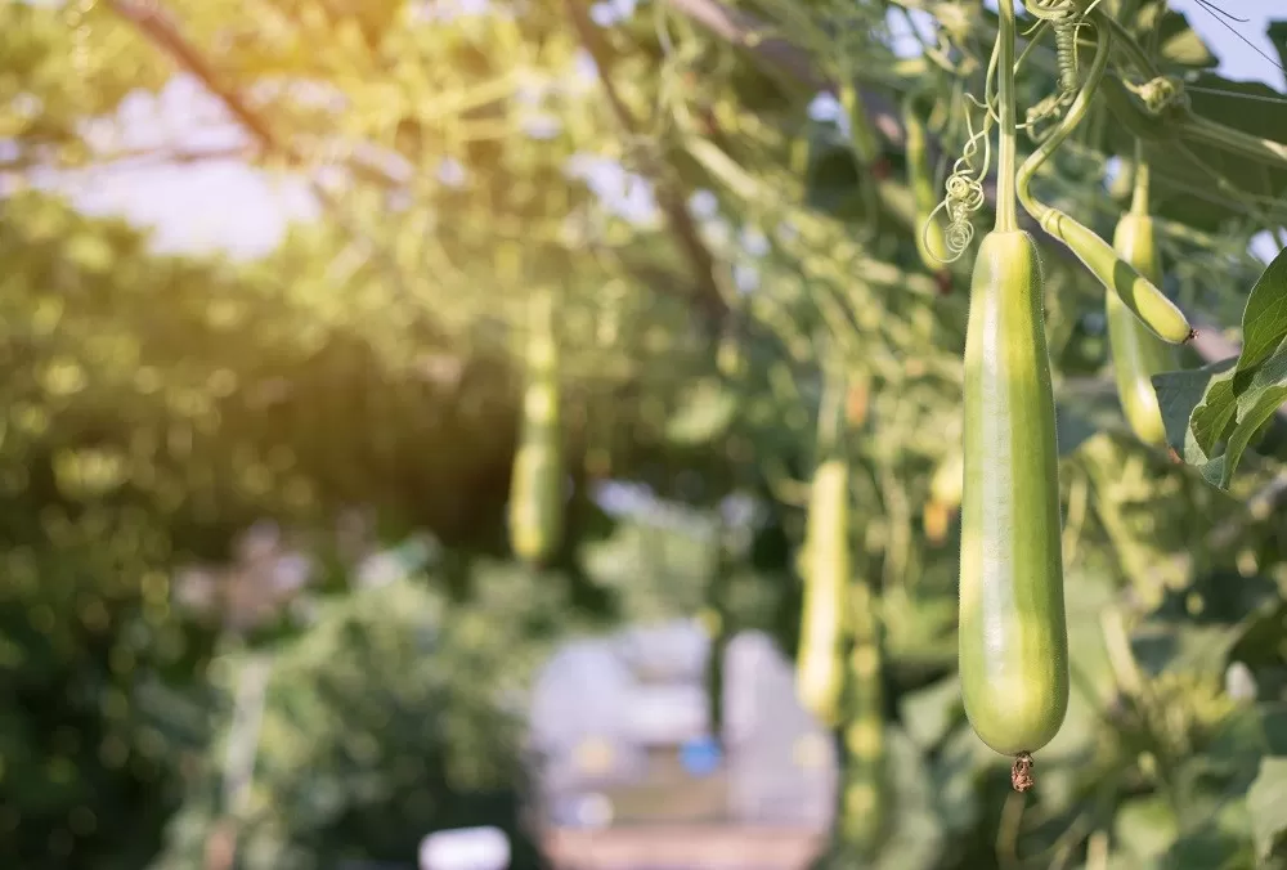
Q: Can you estimate how far the gourd stem at column 1062, row 128 is from the curly tendril at column 965, row 188?
A: 79 millimeters
Q: I'm wondering whether the curly tendril at column 965, row 188 is less wide than 40 millimeters.
A: yes
Q: Tell me the actual length of the large green gourd at column 1009, row 509.
A: 292 millimeters
